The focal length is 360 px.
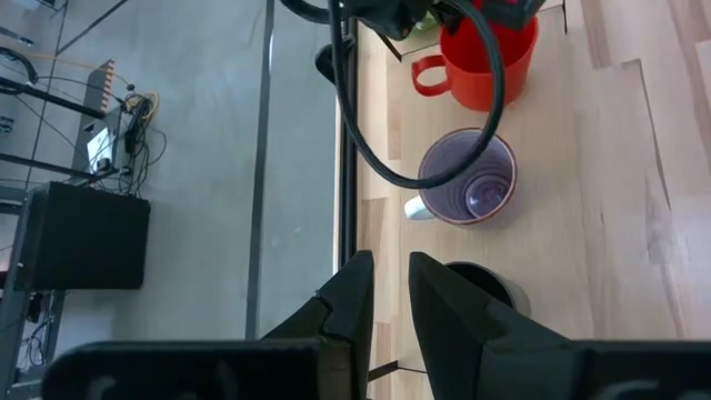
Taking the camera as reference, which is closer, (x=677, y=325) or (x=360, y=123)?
(x=677, y=325)

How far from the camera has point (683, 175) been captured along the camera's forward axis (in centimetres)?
34.9

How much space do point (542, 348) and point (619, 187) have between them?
417 mm

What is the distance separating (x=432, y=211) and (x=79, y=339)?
10.790ft

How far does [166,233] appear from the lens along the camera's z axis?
2.318 metres

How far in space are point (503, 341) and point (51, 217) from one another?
2.525m

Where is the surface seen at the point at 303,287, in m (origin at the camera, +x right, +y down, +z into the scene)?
(-0.246, 0.373, 1.620)

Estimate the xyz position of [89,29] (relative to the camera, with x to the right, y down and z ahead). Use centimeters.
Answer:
(-288.5, -187.5, 381.5)

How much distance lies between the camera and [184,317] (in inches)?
80.34

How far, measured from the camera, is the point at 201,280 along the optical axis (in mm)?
2030

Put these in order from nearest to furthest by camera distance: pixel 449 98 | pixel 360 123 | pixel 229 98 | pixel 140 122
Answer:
pixel 449 98 → pixel 360 123 → pixel 229 98 → pixel 140 122

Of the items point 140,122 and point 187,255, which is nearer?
point 187,255

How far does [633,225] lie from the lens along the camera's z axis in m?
0.362

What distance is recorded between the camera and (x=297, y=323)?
65mm

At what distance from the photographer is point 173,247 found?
2.239 m

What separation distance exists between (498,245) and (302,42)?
76.16 inches

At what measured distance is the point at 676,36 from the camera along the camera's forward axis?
37.6 centimetres
